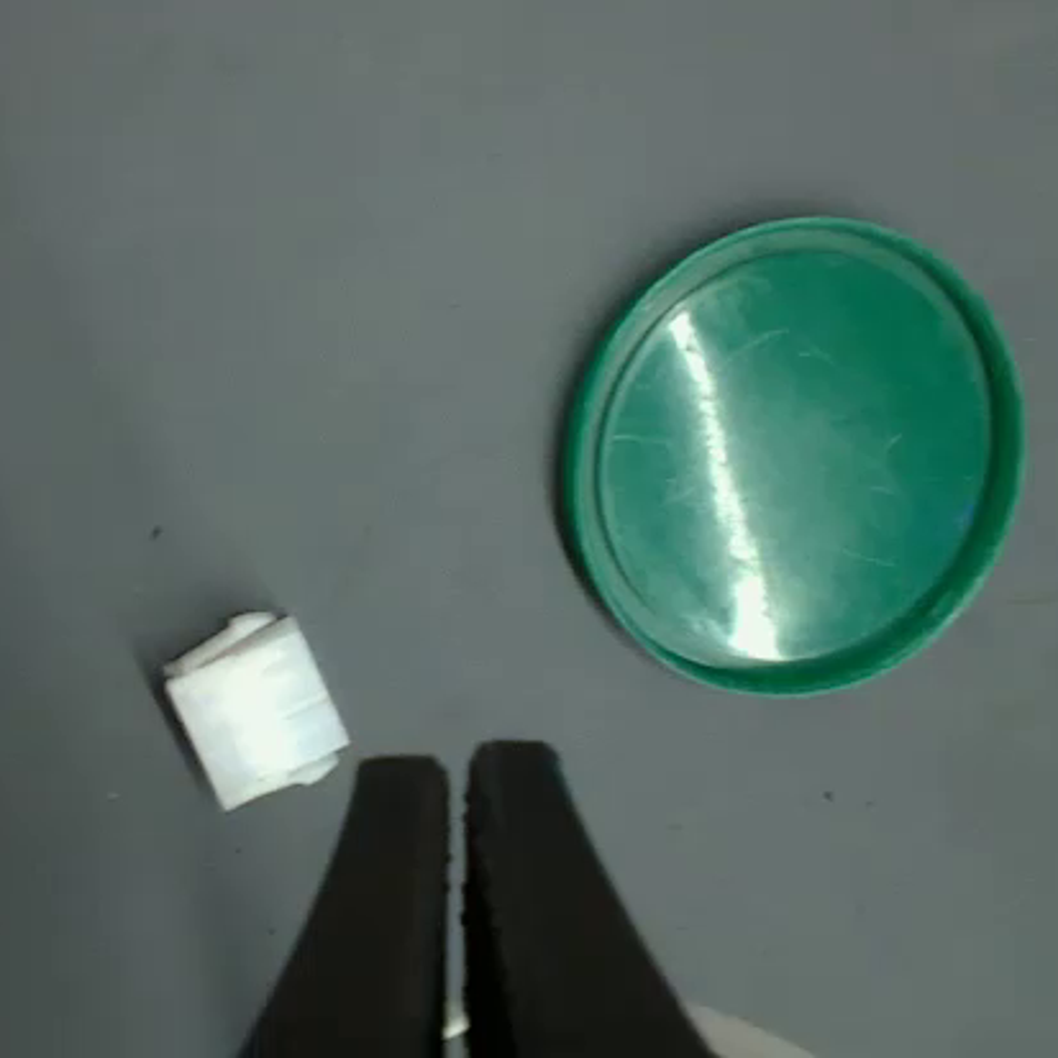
Estimate the camera's range to the green lid. Measure in millimeters.
approximately 281 mm
How wide does the green lid measure in millimeters?
approximately 85 mm
